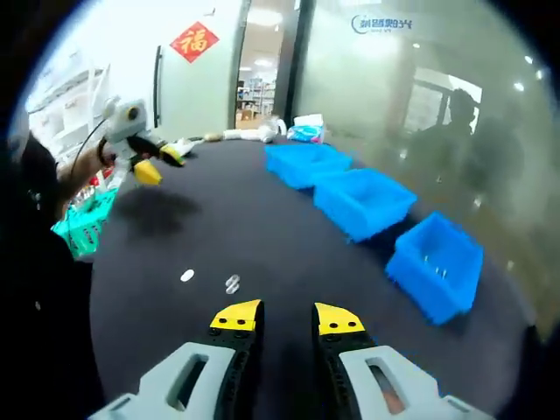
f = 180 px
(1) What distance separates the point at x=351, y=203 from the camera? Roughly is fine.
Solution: ~22 centimetres
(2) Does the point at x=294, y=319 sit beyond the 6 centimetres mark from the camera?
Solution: yes
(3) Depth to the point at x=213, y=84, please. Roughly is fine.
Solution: ~123 centimetres
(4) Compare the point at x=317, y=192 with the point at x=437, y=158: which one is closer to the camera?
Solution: the point at x=317, y=192
